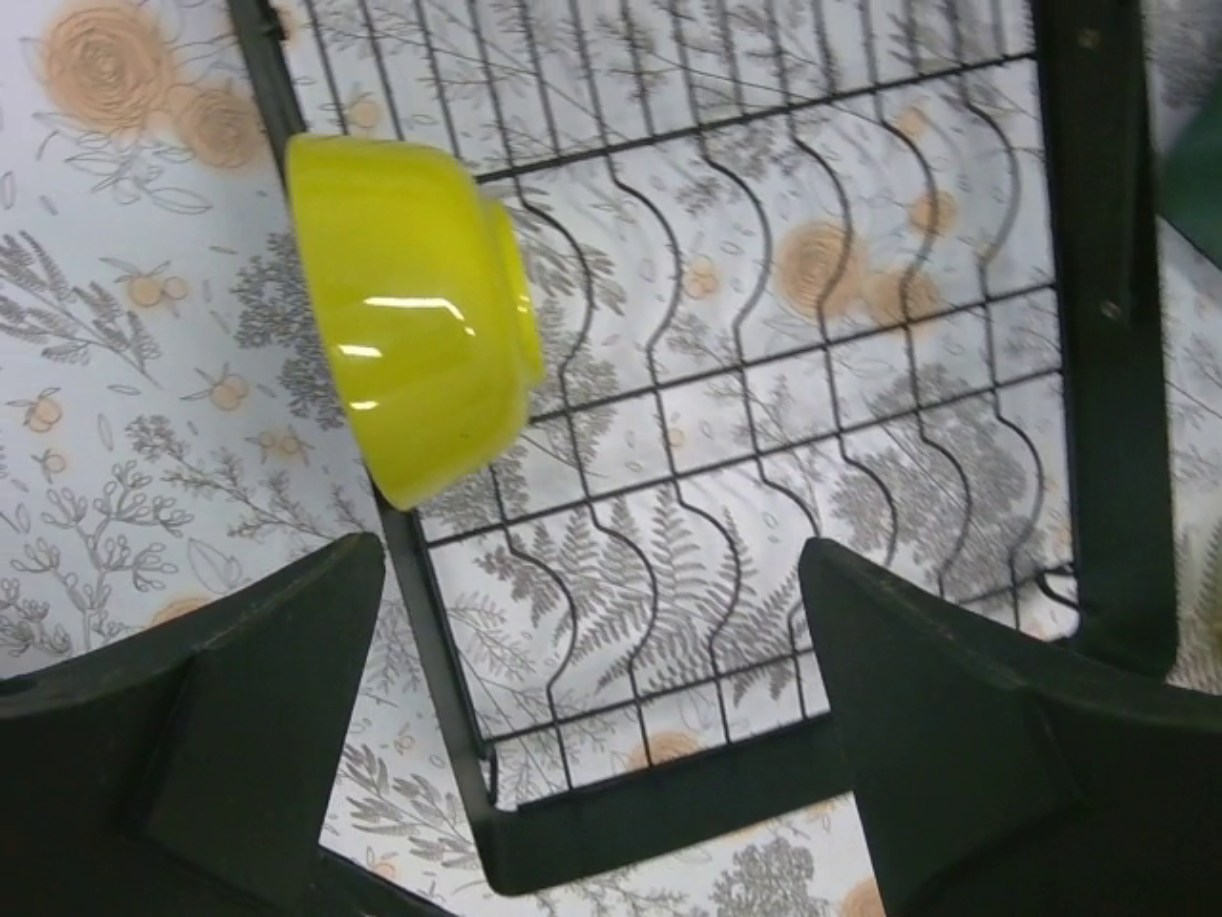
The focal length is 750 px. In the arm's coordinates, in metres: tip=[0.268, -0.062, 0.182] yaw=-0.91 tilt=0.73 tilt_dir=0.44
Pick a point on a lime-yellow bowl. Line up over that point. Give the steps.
Lime-yellow bowl: pixel (409, 256)
Going straight down, the gripper lands at: (519, 443)
Offset right in the image ≈ -0.036 m
Offset up in the image ≈ 0.062 m
Image right, in the arm's axes = (cos(yaw), sin(yaw)) = (cos(-0.91), sin(-0.91)) = (0.614, -0.790)
Image up, in the arm's axes = (-sin(yaw), cos(yaw)) = (0.790, 0.614)
Move = offset right × image right + offset up × image up = -0.036 × (0.614, -0.790) + 0.062 × (0.790, 0.614) = (0.027, 0.067) m
Target = tip + move = (0.268, -0.062) + (0.027, 0.067) = (0.295, 0.005) m
Length of the move = √(0.027² + 0.067²) = 0.072 m
Lined up before moving (within 0.02 m)? 0.072 ≥ 0.02, so no
